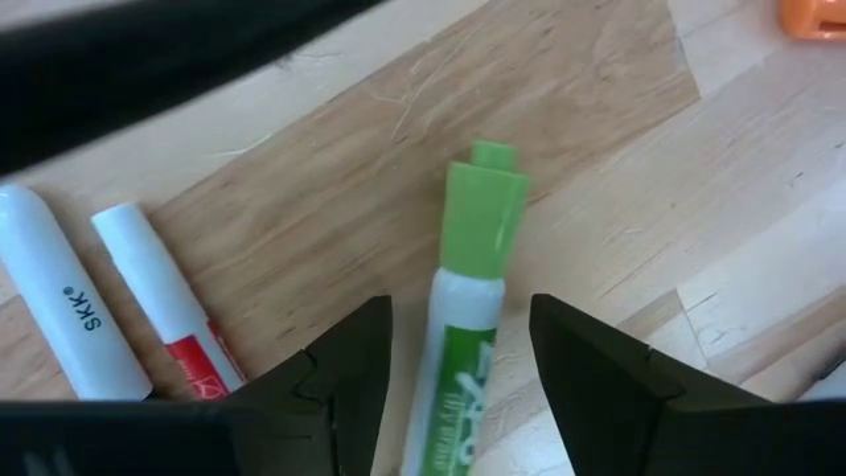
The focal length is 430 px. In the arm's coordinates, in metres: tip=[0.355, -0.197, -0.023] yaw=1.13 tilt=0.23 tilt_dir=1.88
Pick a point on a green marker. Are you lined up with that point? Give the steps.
Green marker: pixel (465, 311)
Going straight down, the gripper lands at: (465, 316)
Error right in the picture ≈ -0.006 m
Error up in the picture ≈ 0.010 m
Picture right, in the arm's axes = (cos(yaw), sin(yaw)) = (cos(1.13), sin(1.13)) = (0.427, 0.904)
Picture up, in the arm's axes = (-sin(yaw), cos(yaw)) = (-0.904, 0.427)
Move = error right · picture right + error up · picture up = -0.006 · (0.427, 0.904) + 0.010 · (-0.904, 0.427) = (-0.012, -0.001) m
New position = tip + move = (0.355, -0.197) + (-0.012, -0.001) = (0.343, -0.198) m
Distance to move = √((-0.012)² + (-0.001)²) = 0.012 m
Lined up (within 0.02 m)? 0.012 < 0.02, so yes
